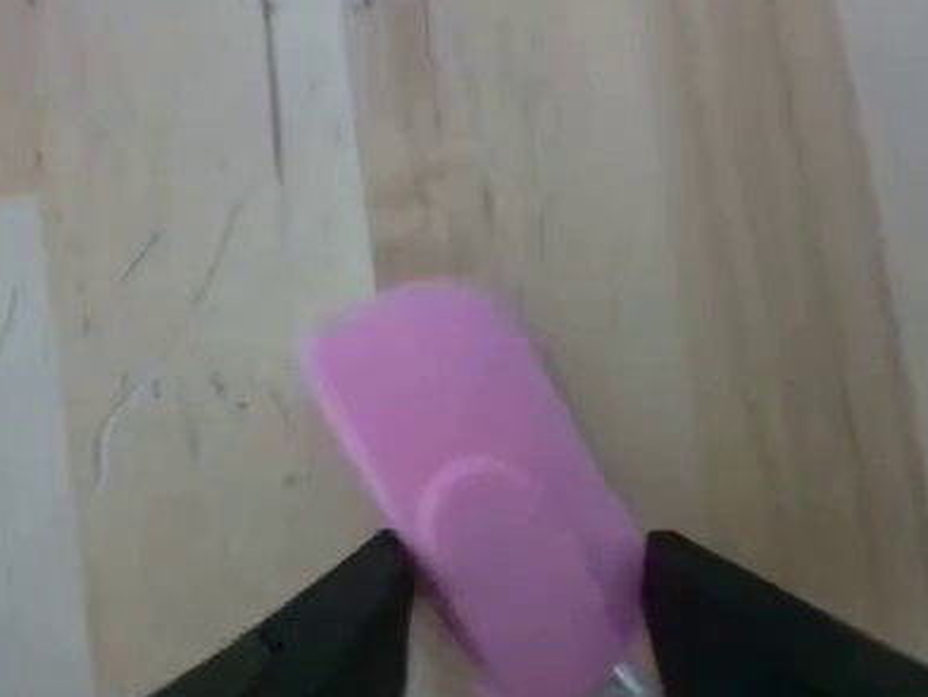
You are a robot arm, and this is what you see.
How far sideways must you move the gripper to be aligned with the pink spatula near (465, 484) in metres? Left by 0.01 m
What's the z-distance of the pink spatula near (465, 484) from the camera in metres? 0.10 m
How should the TCP move vertically in its camera image, up or down, to point straight at the pink spatula near (465, 484)? Up
